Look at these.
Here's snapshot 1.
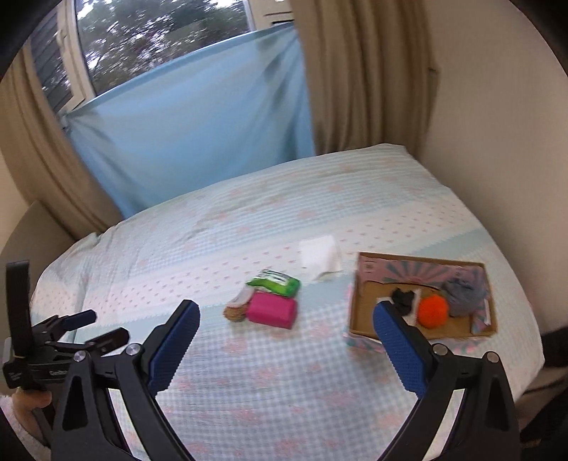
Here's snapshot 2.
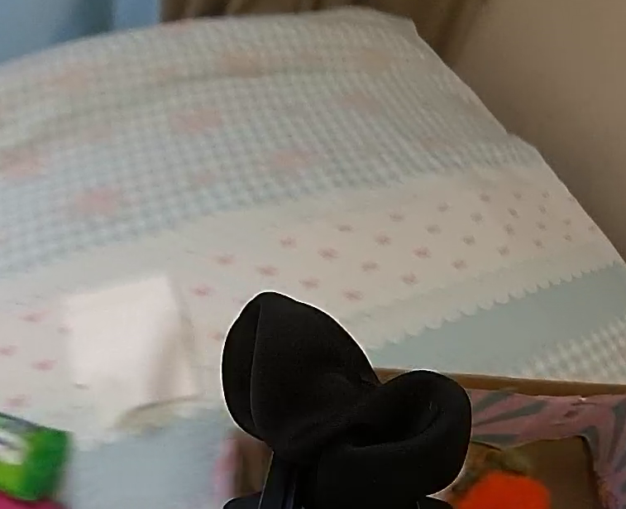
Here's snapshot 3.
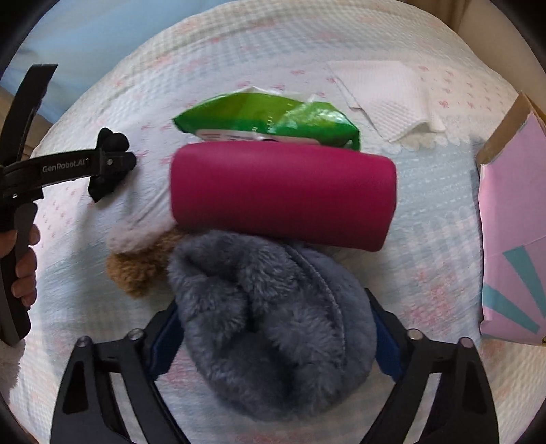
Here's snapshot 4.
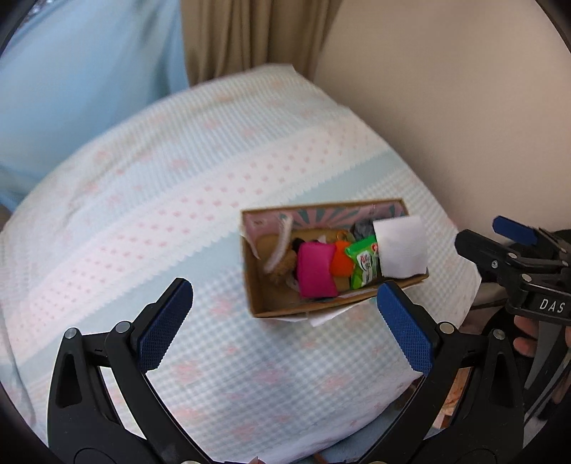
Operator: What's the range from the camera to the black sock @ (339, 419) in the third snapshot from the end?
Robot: 4.0 in
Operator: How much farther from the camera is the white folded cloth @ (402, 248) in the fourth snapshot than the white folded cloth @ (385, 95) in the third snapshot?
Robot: 8.3 in
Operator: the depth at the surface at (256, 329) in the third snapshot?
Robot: 2.9 in
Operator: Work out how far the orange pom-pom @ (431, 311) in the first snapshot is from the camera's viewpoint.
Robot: 13.9 in
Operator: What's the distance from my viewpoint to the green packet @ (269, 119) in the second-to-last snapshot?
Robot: 3.5 in
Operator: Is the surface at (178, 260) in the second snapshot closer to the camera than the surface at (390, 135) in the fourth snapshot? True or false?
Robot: true
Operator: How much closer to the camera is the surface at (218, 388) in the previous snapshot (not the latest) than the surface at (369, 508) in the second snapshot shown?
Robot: 1.0 in
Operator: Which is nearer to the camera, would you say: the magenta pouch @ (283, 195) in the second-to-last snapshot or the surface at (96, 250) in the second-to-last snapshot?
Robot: the magenta pouch @ (283, 195) in the second-to-last snapshot
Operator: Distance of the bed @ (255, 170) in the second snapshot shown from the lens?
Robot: 21.4 in
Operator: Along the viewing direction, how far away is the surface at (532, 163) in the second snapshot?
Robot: 26.9 in
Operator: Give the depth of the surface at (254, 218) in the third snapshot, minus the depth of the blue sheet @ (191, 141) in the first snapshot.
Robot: -32.1 in
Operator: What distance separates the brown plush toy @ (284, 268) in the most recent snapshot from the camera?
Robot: 15.5 in
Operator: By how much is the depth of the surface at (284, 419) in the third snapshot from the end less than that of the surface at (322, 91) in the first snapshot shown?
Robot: 23.3 in
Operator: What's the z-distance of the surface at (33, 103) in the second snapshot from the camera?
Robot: 20.9 in
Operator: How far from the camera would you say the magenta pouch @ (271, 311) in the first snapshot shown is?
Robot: 17.4 in
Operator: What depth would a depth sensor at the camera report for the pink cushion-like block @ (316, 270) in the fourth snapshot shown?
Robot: 14.5 in
